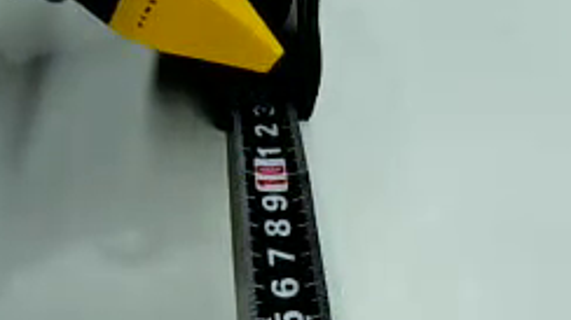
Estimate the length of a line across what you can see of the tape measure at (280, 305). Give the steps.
True size ≈ 2.2 cm
Endpoints: (243, 311), (329, 299)
Size in the image = √((329 − 243)² + (311 − 299)²) = 87 px
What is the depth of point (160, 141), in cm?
18.6
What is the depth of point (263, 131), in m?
0.168
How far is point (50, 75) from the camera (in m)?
0.210
